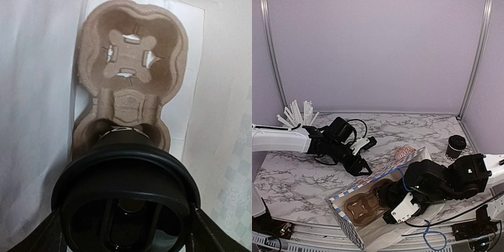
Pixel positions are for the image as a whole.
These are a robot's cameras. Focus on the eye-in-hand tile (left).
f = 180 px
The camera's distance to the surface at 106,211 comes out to 8.0 cm.
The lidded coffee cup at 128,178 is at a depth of 7.8 cm.
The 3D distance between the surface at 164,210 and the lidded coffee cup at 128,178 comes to 2.6 cm.
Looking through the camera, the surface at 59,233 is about 7.6 cm away.
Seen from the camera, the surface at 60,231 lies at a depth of 7.7 cm.
